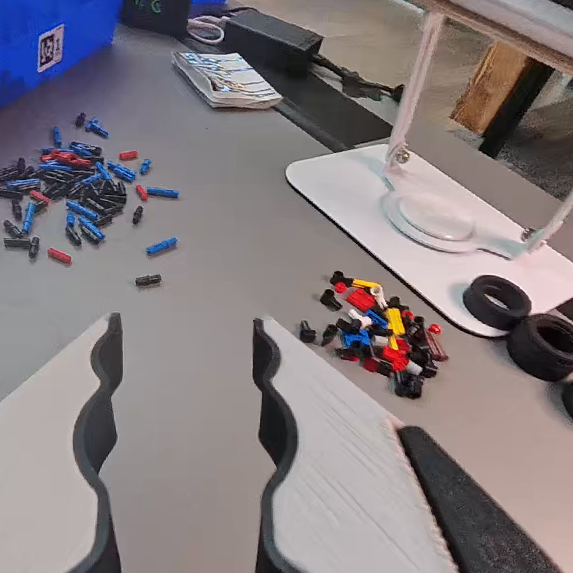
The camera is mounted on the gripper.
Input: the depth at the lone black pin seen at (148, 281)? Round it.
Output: 32 centimeters, roughly.
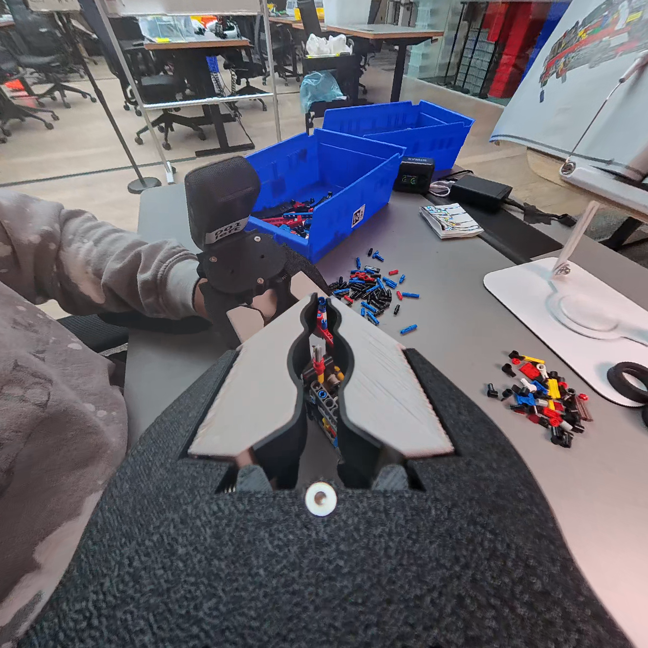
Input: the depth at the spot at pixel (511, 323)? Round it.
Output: 36 centimeters, roughly.
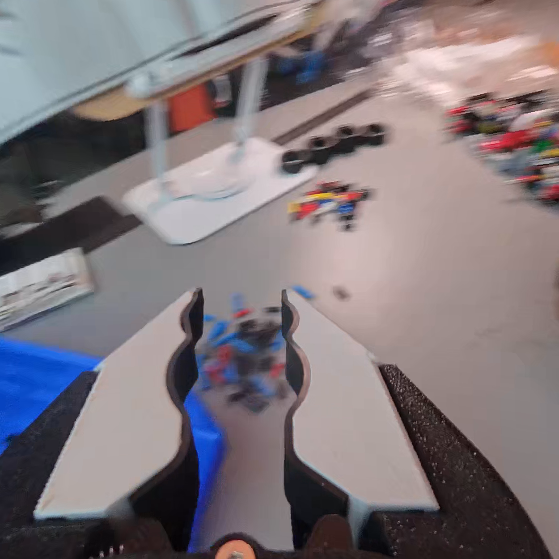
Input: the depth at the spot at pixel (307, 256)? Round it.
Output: 40 centimeters, roughly.
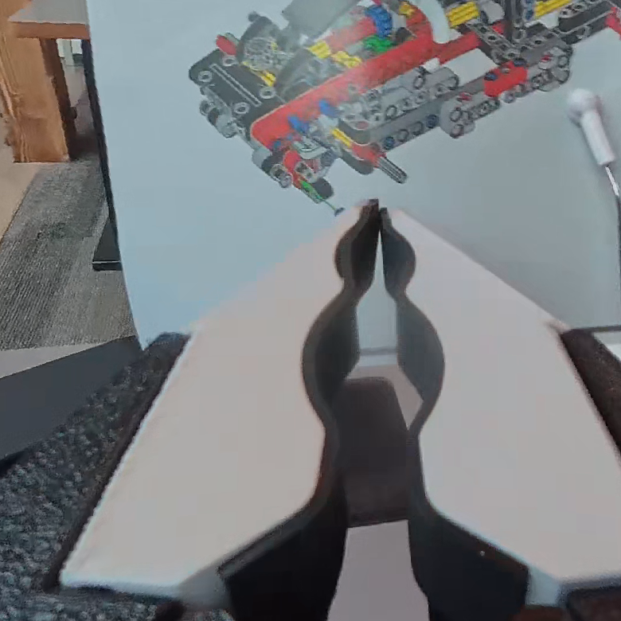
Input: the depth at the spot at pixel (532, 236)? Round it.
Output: 20 centimeters, roughly.
